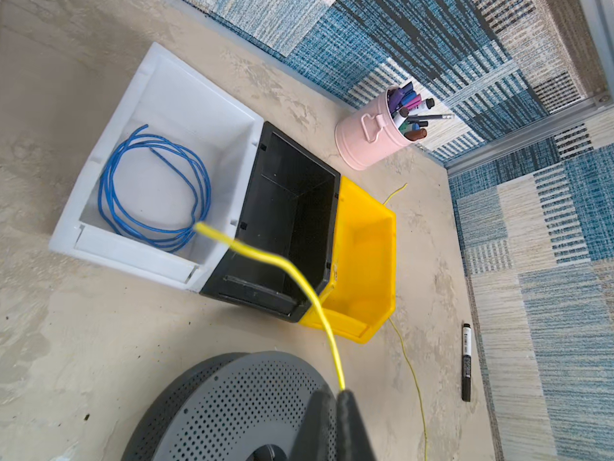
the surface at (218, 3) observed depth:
0.469 meters.
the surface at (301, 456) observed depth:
0.069 meters.
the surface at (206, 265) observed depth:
0.317 meters.
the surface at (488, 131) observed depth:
0.761 meters.
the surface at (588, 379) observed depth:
0.605 meters.
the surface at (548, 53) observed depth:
0.547 meters.
